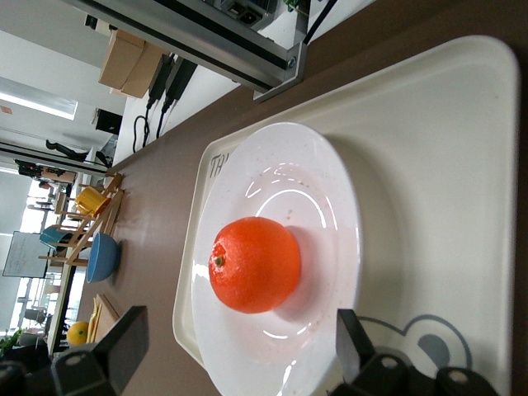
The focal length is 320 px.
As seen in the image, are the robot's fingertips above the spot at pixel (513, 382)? Yes
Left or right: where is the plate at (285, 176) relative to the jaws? Right
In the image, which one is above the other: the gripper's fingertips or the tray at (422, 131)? The tray at (422, 131)
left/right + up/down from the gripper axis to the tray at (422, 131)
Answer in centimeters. 10.9 centimeters right and 9.7 centimeters up
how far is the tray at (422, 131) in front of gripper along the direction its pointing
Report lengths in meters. 0.044 meters
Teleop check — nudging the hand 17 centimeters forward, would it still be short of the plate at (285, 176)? No
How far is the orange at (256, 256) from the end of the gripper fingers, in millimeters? 64 millimeters
